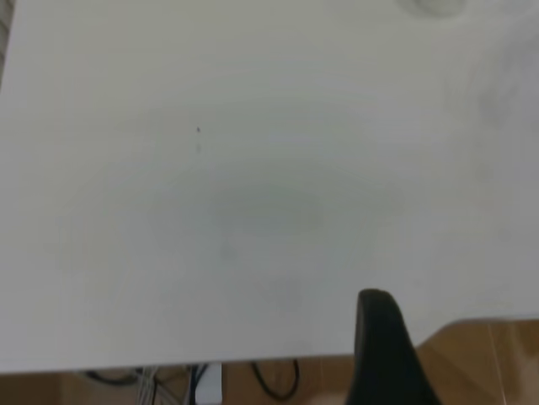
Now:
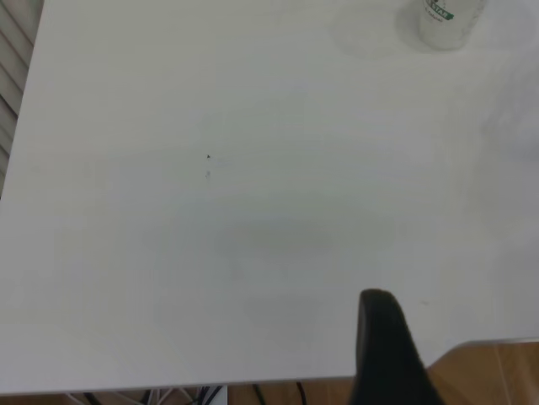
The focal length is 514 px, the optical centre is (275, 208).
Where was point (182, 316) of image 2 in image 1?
[175, 295]
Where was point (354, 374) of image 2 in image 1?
[346, 351]
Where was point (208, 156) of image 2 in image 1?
[198, 128]
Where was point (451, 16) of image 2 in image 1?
out of view
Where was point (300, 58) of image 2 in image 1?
[293, 27]
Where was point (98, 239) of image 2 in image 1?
[89, 217]
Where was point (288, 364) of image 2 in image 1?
[281, 341]
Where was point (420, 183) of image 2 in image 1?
[416, 158]
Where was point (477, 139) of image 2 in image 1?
[475, 112]
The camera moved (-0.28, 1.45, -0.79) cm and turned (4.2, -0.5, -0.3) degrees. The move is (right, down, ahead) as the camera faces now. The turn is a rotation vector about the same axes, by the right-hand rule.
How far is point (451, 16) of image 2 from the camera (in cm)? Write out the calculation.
Match in image 1: out of view, so can't triangulate
Estimated depth ≈ 55.3 cm
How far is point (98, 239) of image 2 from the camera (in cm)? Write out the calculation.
Match in image 1: (89, 217)
Lens distortion: small
With the camera's turn undone = (89, 217) rotated by (-4.2, 0.5, 0.3) degrees = (93, 254)
Disparity in y = 254 - 239 = 15 px
Pixels from centre = 254 - 208 = 46 px
Depth = (focal length · move down - pixels from centre · move ahead) / disparity = (514 · 1.45 - 46 · (-0.79)) / 15 = (745.3 - (-36.34)) / 15 = 781.64 / 15 = 52.1 cm
